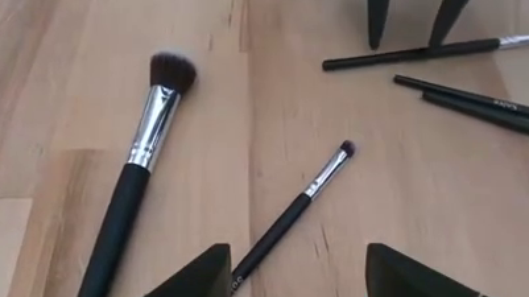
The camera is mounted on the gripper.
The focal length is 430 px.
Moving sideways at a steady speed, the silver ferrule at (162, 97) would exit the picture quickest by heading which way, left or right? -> Left.
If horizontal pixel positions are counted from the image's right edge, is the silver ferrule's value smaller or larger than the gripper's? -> Larger.
